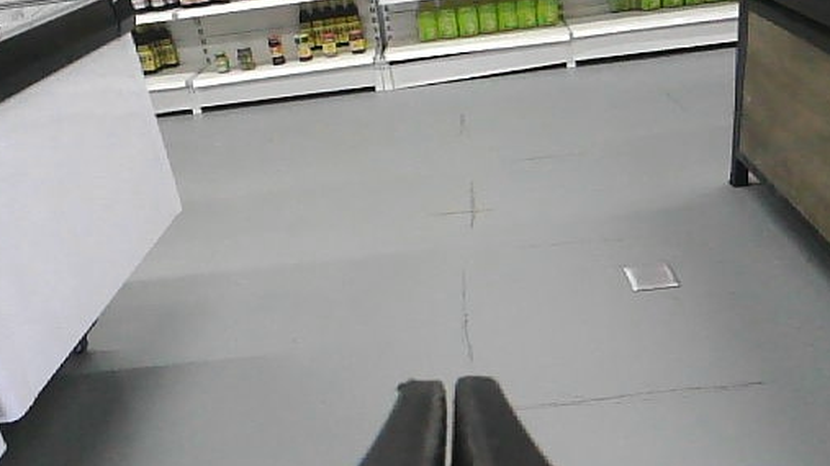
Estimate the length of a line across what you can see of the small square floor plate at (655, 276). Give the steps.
Physical span ≈ 12.0 cm
Opposite edges: (627, 280), (676, 274)
Span in the image = √((676 - 627)² + (280 - 274)²) = 49 px
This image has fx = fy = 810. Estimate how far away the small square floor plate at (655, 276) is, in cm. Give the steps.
Distance = focal length · physical span / span in the image = 810 · 12.0 / 49 = 198.4 cm
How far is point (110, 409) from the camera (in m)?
1.795
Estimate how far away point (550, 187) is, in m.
2.612
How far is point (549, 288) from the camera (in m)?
2.031
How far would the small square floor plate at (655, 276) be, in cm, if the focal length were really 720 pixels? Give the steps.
Distance = focal length · physical span / span in the image = 720 · 12.0 / 49 = 176.3 cm
